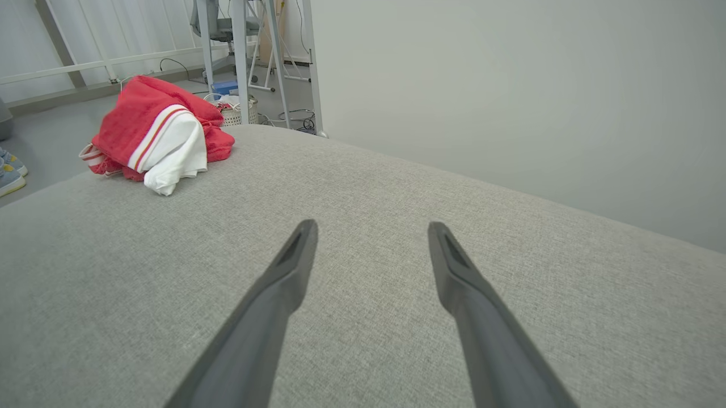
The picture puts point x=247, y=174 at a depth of 34 cm.
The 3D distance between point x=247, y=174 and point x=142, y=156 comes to 12 cm.
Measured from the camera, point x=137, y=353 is 17 cm away.
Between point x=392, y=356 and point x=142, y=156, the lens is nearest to point x=392, y=356.
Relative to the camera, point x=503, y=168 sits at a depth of 52 cm.
